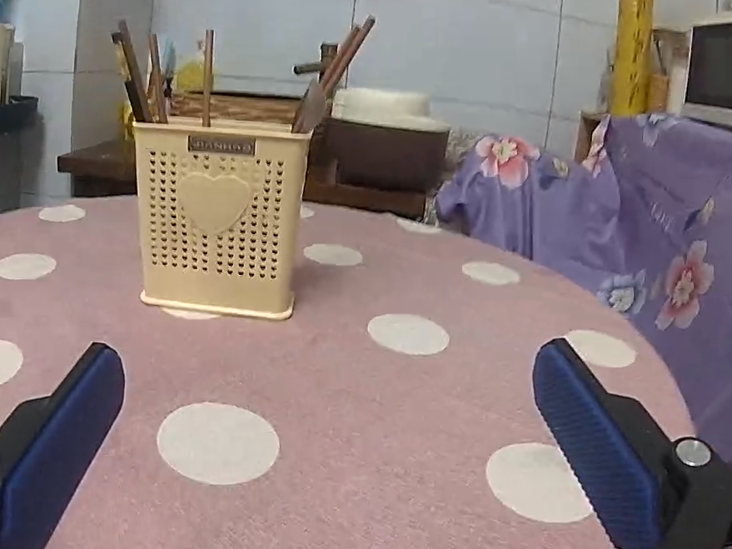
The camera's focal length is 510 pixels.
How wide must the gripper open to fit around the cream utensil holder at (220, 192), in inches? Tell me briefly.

About 5.2 inches, judging by the image.

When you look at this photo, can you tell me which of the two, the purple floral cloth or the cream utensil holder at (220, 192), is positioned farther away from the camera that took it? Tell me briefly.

The purple floral cloth sits farther back.

